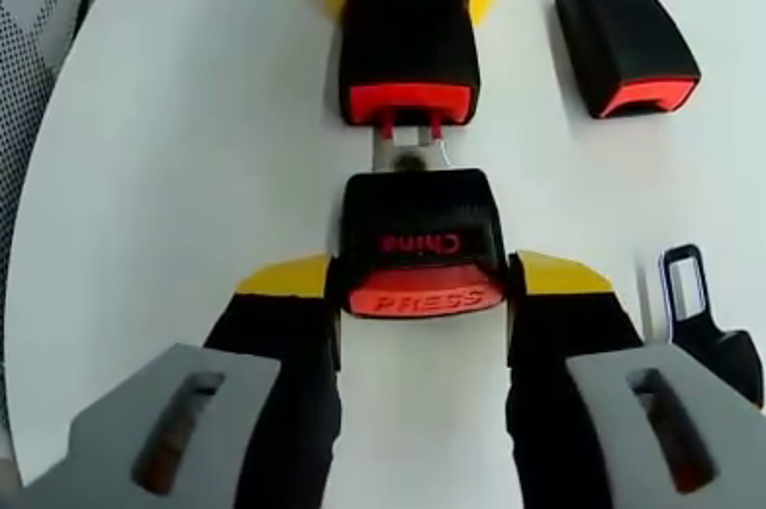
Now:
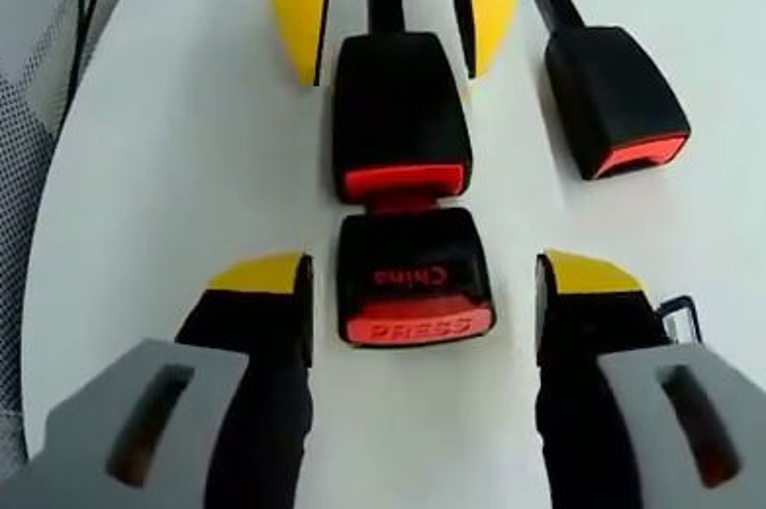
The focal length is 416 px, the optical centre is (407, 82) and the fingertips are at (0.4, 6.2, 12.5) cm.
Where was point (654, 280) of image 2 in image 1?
[656, 230]
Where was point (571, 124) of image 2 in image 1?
[579, 61]
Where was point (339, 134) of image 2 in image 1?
[348, 51]
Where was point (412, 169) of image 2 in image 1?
[418, 87]
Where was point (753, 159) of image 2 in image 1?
[759, 120]
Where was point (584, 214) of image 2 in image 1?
[591, 152]
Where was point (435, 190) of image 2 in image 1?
[442, 116]
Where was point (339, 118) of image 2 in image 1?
[349, 36]
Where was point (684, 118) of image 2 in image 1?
[694, 62]
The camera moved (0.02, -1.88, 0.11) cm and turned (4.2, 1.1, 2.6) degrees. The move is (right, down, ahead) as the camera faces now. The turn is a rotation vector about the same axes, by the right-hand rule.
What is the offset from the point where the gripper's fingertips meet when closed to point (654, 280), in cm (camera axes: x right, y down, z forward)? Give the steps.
Same point in image 1: (656, 230)
Lens distortion: too large to triangulate
Depth ≈ 14.0 cm
Right of the camera ≈ 10.6 cm
Down from the camera ≈ 8.5 cm
From the fingertips = (right, down, depth) − fingertips = (10.6, 8.5, 14.0) − (0.4, 6.2, 12.5) = (10.2, 2.3, 1.5) cm
Would closing now pinch that exact spot? no
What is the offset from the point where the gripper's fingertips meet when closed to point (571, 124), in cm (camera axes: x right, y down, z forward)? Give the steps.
Same point in image 1: (579, 61)
Lens distortion: too large to triangulate
Depth ≈ 17.3 cm
Right of the camera ≈ 7.2 cm
Down from the camera ≈ 1.9 cm
From the fingertips = (right, down, depth) − fingertips = (7.2, 1.9, 17.3) − (0.4, 6.2, 12.5) = (6.8, -4.3, 4.8) cm
Would closing now pinch that exact spot? no
